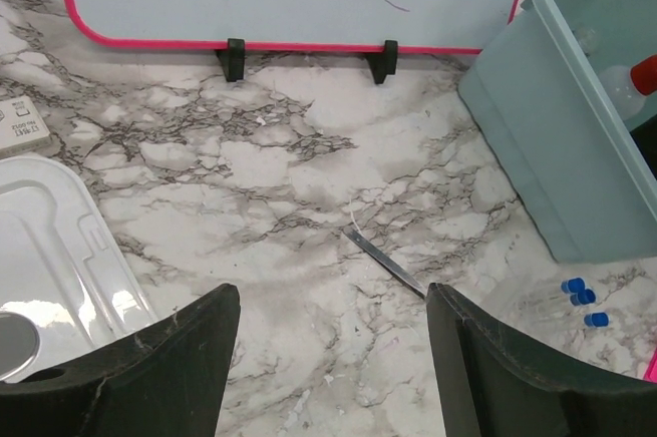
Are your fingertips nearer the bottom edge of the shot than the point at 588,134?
Yes.
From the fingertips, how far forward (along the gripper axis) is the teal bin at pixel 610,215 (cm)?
Approximately 19.2 cm.
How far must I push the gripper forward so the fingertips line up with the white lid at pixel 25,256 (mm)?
Approximately 82 mm.
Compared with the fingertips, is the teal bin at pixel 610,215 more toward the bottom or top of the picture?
Top.
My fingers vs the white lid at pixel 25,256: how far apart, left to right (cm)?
Left: 19.6 cm.
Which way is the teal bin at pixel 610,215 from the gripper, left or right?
Right.
